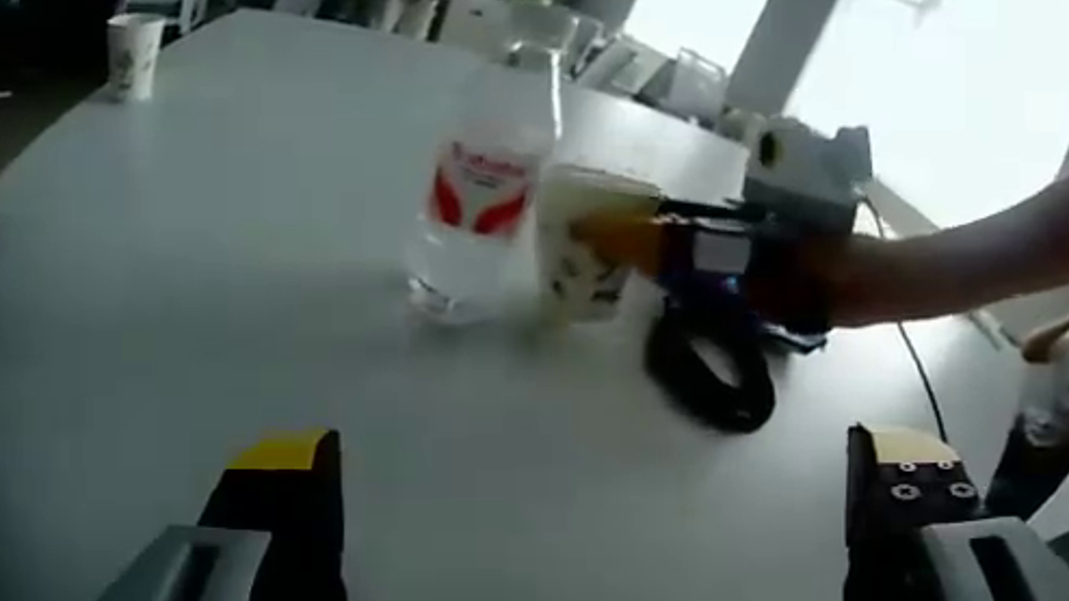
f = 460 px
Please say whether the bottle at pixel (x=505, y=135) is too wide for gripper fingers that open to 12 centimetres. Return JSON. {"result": false}
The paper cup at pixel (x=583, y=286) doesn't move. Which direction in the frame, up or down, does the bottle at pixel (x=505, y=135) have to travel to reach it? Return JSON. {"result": "down"}
